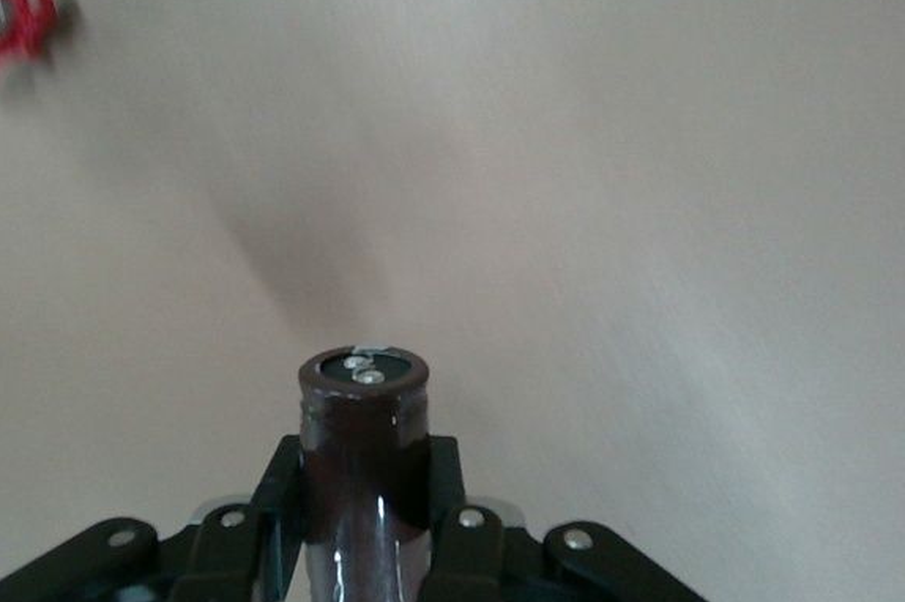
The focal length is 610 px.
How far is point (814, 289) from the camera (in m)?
0.218
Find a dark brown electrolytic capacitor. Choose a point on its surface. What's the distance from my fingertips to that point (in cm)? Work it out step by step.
Where the fingertips would meet: pixel (367, 492), depth: about 16.4 cm
Dark brown electrolytic capacitor: pixel (363, 393), depth: about 12.7 cm
Ahead = object depth - fingertip depth = 12.7 - 16.4 = -3.7 cm
Right of the fingertips: about 0.2 cm
Down from the fingertips: about -3.5 cm
Straight-line distance = sqrt(ahead^2 + right^2 + down^2) = sqrt((-3.7)^2 + 0.2^2 + (-3.5)^2) = 5.1 cm
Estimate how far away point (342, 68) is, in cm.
22.1
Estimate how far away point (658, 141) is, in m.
0.213
